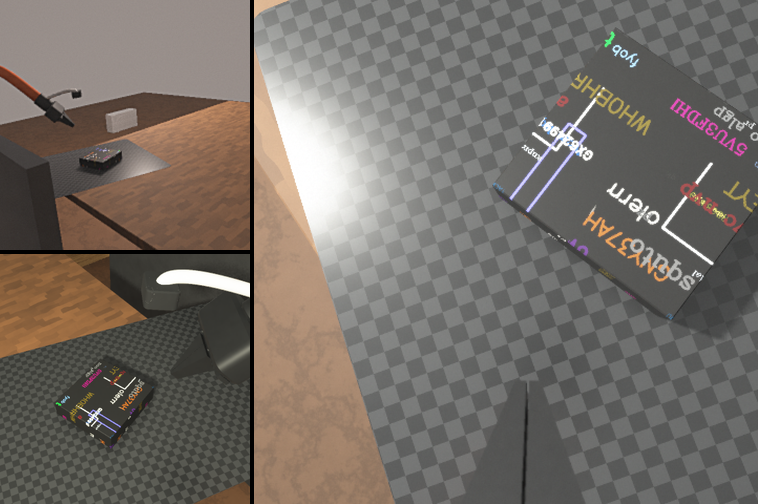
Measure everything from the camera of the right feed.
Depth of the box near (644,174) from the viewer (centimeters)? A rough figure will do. approximately 22cm
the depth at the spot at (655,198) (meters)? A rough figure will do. approximately 0.22m
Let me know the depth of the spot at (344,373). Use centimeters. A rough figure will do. approximately 106cm
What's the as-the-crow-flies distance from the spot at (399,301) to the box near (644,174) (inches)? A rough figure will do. approximately 7in
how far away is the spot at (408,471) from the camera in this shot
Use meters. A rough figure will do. approximately 0.26m
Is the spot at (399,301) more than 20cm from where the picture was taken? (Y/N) Y
